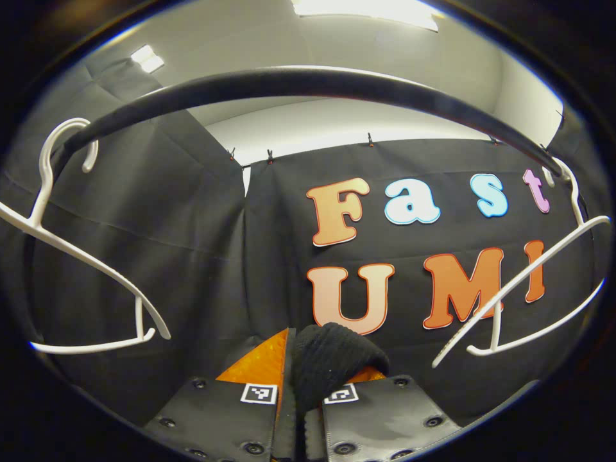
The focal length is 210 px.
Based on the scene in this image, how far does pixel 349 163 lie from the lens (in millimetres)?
943

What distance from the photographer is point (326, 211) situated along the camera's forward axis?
33.93 inches

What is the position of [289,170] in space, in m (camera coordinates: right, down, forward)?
(-0.096, -0.368, 1.051)

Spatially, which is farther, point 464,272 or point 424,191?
point 424,191

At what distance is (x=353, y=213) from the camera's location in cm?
81.8

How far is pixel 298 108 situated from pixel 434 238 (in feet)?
5.572

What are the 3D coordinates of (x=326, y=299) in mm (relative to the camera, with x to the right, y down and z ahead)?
(70, 290, 728)

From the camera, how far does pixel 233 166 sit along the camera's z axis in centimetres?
100.8

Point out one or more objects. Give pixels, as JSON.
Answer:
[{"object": "black rail", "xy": [301, 84]}]

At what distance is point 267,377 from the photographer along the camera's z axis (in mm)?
68

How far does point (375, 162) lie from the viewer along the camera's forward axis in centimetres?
90.3

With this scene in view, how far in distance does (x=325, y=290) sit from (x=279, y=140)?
1198 mm

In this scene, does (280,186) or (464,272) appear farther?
(280,186)

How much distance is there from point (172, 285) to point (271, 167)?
872 millimetres

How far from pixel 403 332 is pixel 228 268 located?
72.7 centimetres

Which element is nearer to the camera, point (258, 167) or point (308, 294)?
point (308, 294)

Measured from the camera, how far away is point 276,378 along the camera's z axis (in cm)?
6.8

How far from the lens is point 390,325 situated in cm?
61.3
